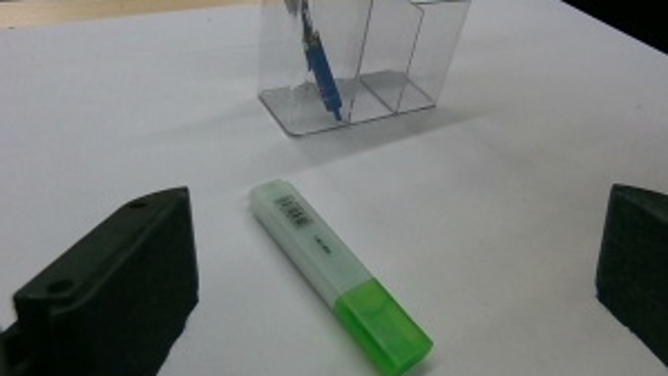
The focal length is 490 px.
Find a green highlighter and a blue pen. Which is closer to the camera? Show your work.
Green highlighter: pixel (389, 336), depth ≈ 20.1 cm
Blue pen: pixel (318, 66), depth ≈ 28.8 cm
Comparison: 20.1 < 28.8
Closer to the camera: green highlighter
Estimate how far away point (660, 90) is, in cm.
47.6
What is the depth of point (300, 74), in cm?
28.7
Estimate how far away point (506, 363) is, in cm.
21.8
